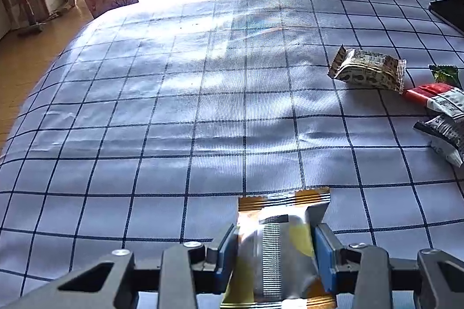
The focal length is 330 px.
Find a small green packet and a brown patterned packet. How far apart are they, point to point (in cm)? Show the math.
Small green packet: pixel (445, 74), depth ≈ 28.7 cm
Brown patterned packet: pixel (367, 68), depth ≈ 28.5 cm
Gap in the image plane ≈ 8.2 cm
Depth gap = 28.7 - 28.5 = 0.2 cm
Total distance = sqrt(gap in the image plane^2 + depth gap^2) = sqrt(8.2^2 + 0.2^2) = 8.2 cm
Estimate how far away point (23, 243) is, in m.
0.189
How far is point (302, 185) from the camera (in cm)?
22.7
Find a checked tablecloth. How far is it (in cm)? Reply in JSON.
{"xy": [180, 108], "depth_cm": 27.8}
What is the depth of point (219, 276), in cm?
9.8
